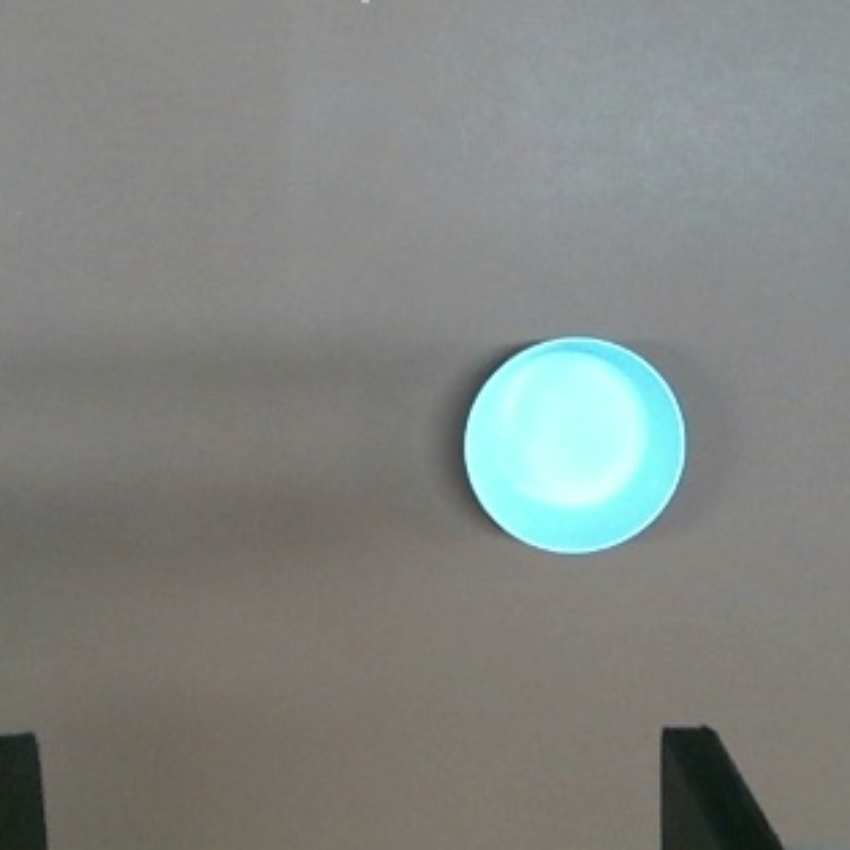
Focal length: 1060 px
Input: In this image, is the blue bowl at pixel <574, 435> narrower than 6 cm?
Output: No
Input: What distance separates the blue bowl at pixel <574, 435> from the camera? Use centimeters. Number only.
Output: 60.8
